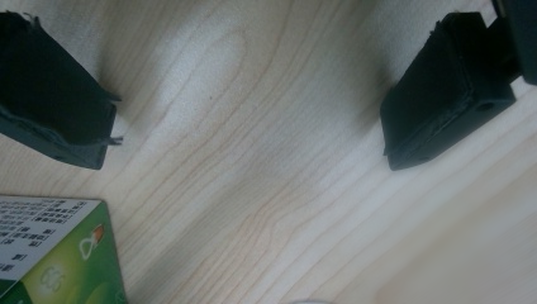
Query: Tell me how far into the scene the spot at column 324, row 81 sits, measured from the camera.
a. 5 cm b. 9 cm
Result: b
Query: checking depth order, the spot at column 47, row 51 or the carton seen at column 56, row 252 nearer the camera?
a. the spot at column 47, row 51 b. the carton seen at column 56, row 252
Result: a
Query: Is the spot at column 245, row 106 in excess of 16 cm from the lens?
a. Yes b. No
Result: b
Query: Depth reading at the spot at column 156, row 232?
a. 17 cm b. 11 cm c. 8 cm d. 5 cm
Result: b
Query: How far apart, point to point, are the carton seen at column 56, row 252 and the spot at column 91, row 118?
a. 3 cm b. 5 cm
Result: b
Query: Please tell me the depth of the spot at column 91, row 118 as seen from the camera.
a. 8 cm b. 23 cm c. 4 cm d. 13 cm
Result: a
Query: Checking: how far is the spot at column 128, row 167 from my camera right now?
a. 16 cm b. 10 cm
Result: b
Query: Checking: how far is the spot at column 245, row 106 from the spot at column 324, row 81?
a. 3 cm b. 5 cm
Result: a
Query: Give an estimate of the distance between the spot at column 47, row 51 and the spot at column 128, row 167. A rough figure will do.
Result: 5 cm
